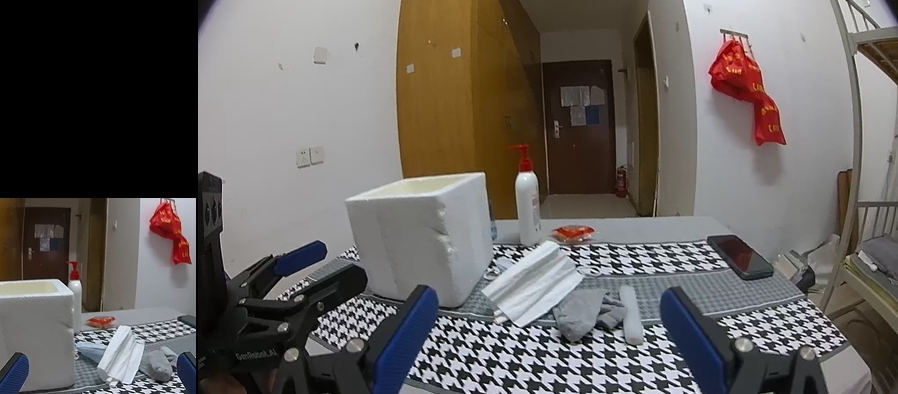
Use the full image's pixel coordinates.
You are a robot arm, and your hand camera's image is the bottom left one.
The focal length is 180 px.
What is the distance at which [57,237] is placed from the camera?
12.276 feet

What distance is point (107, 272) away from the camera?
7.233ft

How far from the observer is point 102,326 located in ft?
1.731

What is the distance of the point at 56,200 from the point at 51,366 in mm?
4082

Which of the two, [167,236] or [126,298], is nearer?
[167,236]

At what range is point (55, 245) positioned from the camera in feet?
12.351

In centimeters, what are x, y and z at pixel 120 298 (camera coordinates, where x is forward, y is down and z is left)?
(190.0, 2.8, -23.5)

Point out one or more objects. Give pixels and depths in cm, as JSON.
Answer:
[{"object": "blue face mask", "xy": [90, 350], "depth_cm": 34.7}, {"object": "red packet", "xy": [100, 321], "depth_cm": 53.5}, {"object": "grey sock", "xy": [155, 364], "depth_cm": 30.1}, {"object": "white foam box", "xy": [19, 331], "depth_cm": 22.4}]

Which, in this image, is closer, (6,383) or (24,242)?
(6,383)

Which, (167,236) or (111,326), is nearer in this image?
(111,326)

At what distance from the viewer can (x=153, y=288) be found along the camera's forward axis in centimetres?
161.9

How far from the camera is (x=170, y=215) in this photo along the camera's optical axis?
4.551ft

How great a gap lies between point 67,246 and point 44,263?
62.9cm

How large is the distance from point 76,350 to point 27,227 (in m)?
3.791

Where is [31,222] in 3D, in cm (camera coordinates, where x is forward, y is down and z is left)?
(348.0, -162.2, 146.2)

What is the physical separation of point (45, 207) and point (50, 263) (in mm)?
1296

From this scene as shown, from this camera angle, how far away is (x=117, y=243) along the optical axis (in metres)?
1.910

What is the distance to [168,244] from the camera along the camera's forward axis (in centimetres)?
157.0
